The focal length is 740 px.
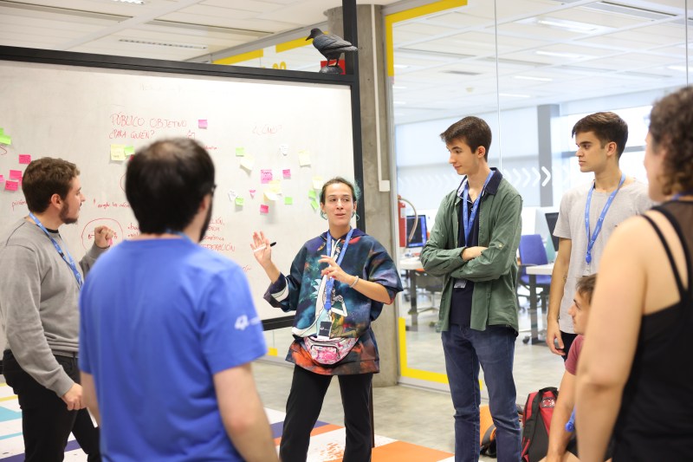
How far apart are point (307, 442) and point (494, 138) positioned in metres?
2.97

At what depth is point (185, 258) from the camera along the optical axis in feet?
4.62

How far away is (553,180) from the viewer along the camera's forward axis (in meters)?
4.99

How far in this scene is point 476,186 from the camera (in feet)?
11.0

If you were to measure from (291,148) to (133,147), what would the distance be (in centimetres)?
90

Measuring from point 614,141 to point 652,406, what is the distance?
1.88m

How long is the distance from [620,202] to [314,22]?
4290 millimetres

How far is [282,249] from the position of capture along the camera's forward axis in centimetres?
411

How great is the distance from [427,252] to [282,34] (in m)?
4.27

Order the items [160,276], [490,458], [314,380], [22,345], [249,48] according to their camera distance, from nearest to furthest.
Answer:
1. [160,276]
2. [22,345]
3. [314,380]
4. [490,458]
5. [249,48]

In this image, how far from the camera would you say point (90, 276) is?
59.4 inches

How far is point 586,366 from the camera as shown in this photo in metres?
1.40

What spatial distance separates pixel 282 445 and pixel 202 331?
1.83m

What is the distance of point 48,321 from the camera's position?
2.66 metres

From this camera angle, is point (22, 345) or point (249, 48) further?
point (249, 48)

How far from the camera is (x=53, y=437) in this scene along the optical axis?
8.77 feet

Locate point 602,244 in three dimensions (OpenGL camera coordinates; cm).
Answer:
(103, -5, -298)

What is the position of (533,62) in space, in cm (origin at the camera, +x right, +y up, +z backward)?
(128, 115, -510)

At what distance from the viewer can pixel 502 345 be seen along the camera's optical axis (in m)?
3.19

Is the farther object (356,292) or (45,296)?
(356,292)

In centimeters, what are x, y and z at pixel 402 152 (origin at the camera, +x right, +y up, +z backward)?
(45, 63, -597)

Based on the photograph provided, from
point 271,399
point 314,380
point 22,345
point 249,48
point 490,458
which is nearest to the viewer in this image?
point 22,345
